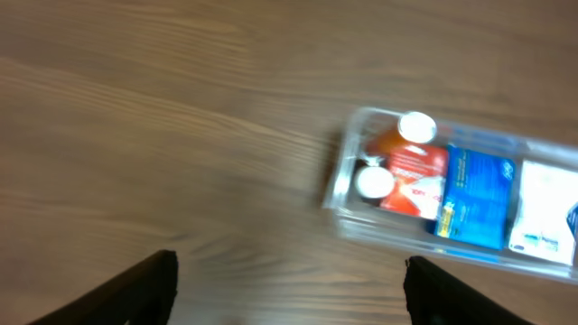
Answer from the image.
Q: Straight-line distance, gripper fingertips to the white cap near column 374, row 177 (metres)? Format: JSON
A: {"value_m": 0.190}
Q: Along the approach direction, how far is the container near column 366, row 224 past the fingertips (metres)? Format: JSON
A: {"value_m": 0.238}
Q: How far must I translate sideways so my jaws align with the container near column 366, row 224 (metres)? Format: JSON Use signs: + is left.
A: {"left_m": -0.099}
